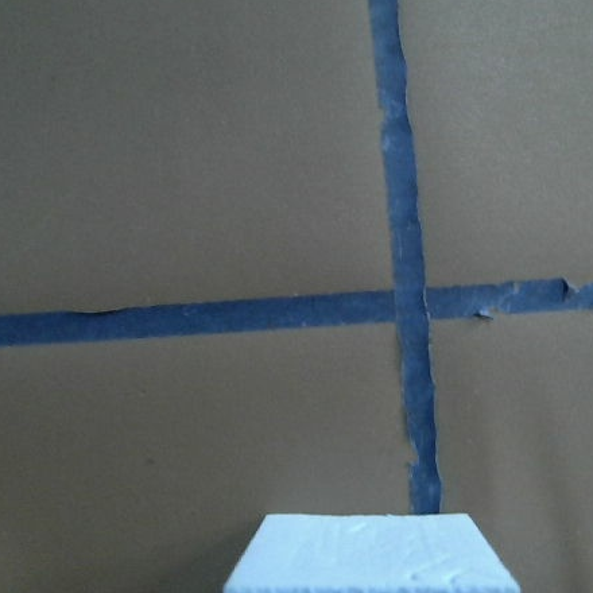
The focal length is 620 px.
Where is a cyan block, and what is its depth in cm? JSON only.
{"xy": [419, 577], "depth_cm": 12.9}
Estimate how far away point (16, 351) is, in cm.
18.8
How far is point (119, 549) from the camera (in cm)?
18.3
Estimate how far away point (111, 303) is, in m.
0.188
